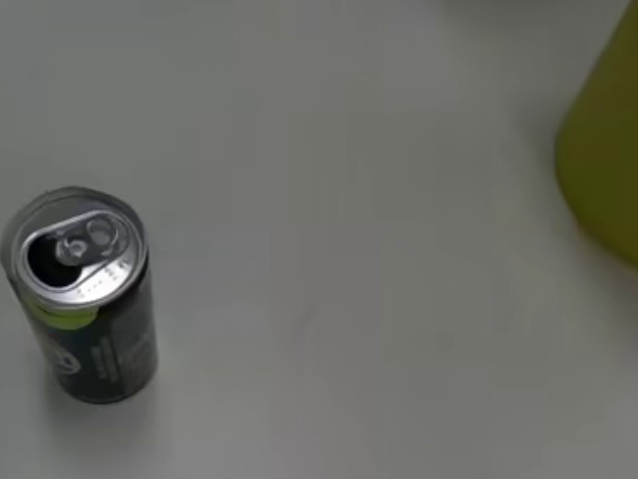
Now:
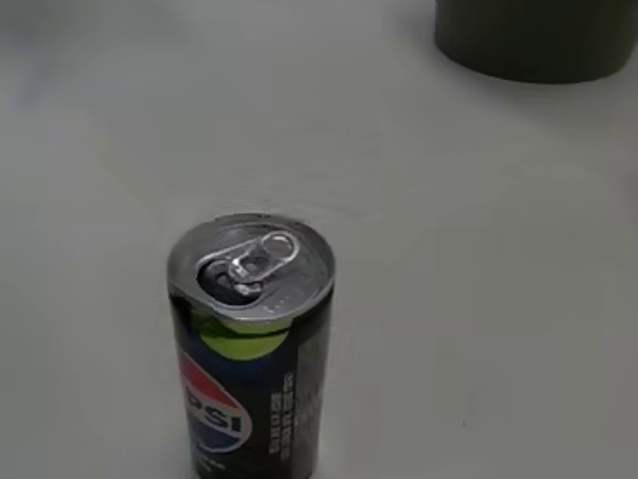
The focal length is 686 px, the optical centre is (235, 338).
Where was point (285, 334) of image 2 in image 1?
[94, 316]
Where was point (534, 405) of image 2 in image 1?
[354, 335]
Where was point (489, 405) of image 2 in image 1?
[316, 331]
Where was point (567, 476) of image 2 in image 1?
[360, 403]
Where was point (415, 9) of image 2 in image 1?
out of view
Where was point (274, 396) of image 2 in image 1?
[94, 349]
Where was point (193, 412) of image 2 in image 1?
[39, 341]
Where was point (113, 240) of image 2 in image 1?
[8, 118]
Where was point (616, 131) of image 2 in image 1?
[534, 36]
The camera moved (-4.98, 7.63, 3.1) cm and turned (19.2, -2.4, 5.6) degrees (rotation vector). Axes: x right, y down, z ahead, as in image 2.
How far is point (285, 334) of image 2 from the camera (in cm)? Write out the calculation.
Same point in image 1: (94, 316)
Lens distortion: small
Corrected for the turn = (94, 316) rotated by (-19.2, 2.4, -5.6) degrees = (128, 565)
Parallax in y = 565 - 334 = 231 px
Pixels from centre = 565 - 338 = 227 px
Depth = (focal length * move down - pixels from centre * move ahead) / parallax = (686 * 7.63 - 227 * 3.1) / 231 = (5234.18 - 703.7) / 231 = 4530.48 / 231 = 19.6 cm
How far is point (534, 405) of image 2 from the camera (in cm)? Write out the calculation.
Same point in image 1: (354, 335)
Lens distortion: small
Corrected for the turn = (354, 335) rotated by (-19.2, 2.4, -5.6) degrees = (402, 560)
Parallax in y = 560 - 405 = 155 px
Pixels from centre = 560 - 338 = 222 px
Depth = (focal length * move down - pixels from centre * move ahead) / parallax = (686 * 7.63 - 222 * 3.1) / 155 = (5234.18 - 688.2) / 155 = 4545.98 / 155 = 29.3 cm
